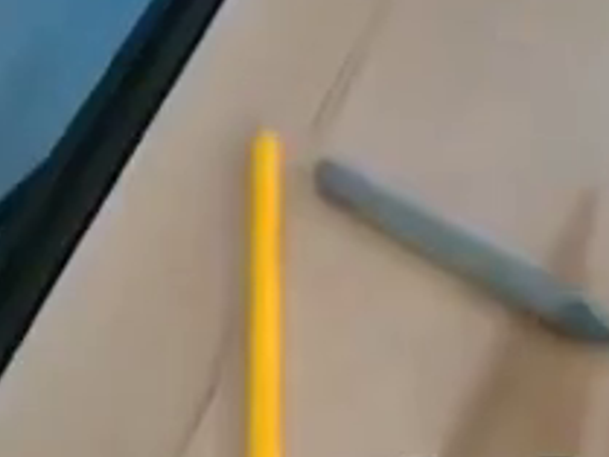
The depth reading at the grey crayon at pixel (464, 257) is 220 mm.
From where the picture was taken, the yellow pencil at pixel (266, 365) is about 209 mm away.
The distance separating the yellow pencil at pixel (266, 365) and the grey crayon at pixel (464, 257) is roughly 53 mm.
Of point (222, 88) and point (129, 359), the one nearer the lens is point (129, 359).
